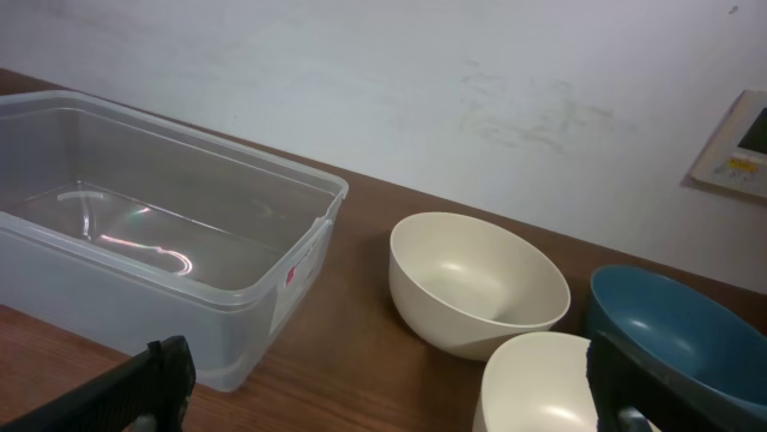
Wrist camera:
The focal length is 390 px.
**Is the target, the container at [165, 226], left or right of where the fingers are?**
Left

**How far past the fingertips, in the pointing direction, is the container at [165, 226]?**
28.3cm

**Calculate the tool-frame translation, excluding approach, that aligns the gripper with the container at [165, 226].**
Left: 22.2cm and down: 10.5cm

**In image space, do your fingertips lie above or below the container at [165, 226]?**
Below

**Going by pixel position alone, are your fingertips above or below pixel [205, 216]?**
Below

